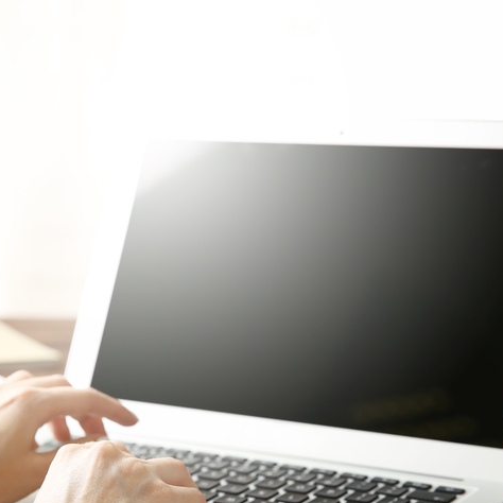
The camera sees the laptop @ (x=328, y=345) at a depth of 76.6cm.
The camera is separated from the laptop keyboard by 68.7cm.
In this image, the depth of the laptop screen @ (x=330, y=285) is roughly 77.6cm.
